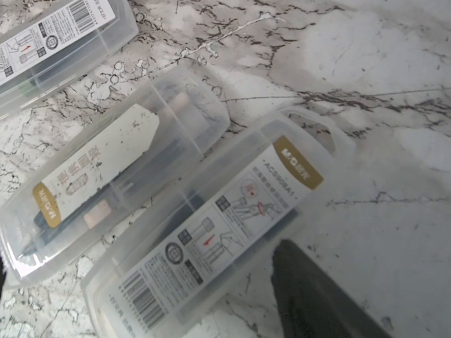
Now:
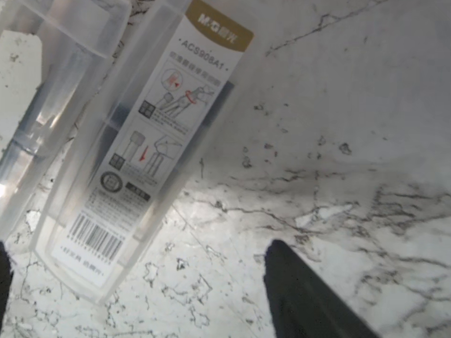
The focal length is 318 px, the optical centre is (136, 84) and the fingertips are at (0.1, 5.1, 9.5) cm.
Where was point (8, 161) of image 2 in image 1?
[99, 200]
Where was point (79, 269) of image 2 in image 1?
[117, 325]
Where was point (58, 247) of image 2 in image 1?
[107, 294]
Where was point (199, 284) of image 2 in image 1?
out of view
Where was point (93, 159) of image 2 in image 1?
[164, 228]
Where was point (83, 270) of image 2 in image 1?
[121, 328]
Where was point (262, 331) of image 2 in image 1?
out of view
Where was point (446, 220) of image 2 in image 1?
out of view
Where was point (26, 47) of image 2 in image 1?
[147, 120]
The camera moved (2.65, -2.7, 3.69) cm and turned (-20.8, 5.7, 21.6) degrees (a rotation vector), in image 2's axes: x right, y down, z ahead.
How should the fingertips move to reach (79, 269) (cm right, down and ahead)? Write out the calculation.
In image 1: (117, 325)
Lens distortion: small
Without the rotation = (117, 325) rotated by (20.8, -5.7, -21.6) degrees = (147, 177)
Parallax in y = 177 − 269 = -92 px
Pixels from centre = 177 − 84 = 93 px
Depth = (focal length × move down − pixels from centre × move ahead) / parallax = (318 × (-2.7) − 93 × 3.69) / (-92) = (-858.6 − 343.17) / (-92) = -1201.77 / (-92) = 13.1 cm
Right of the camera ≈ -2.3 cm
Down from the camera ≈ 7.2 cm
From the fingertips = (right, down, depth) − fingertips = (-2.3, 7.2, 13.1) − (0.1, 5.1, 9.5) = (-2.4, 2.1, 3.6) cm
Between the fingers? no
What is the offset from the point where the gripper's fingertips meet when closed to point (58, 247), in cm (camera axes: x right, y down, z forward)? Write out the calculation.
In image 1: (107, 294)
Lens distortion: small
Without the rotation = (107, 294) rotated by (20.8, -5.7, -21.6) degrees = (130, 160)
Parallax in y = 160 − 247 = -87 px
Pixels from centre = 160 − 84 = 76 px
Depth = (focal length × move down − pixels from centre × move ahead) / parallax = (318 × (-2.7) − 76 × 3.69) / (-87) = (-858.6 − 280.44) / (-87) = -1139.04 / (-87) = 13.1 cm
Right of the camera ≈ -3.2 cm
Down from the camera ≈ 6.2 cm
From the fingertips = (right, down, depth) − fingertips = (-3.2, 6.2, 13.1) − (0.1, 5.1, 9.5) = (-3.3, 1.1, 3.6) cm
Between the fingers? no
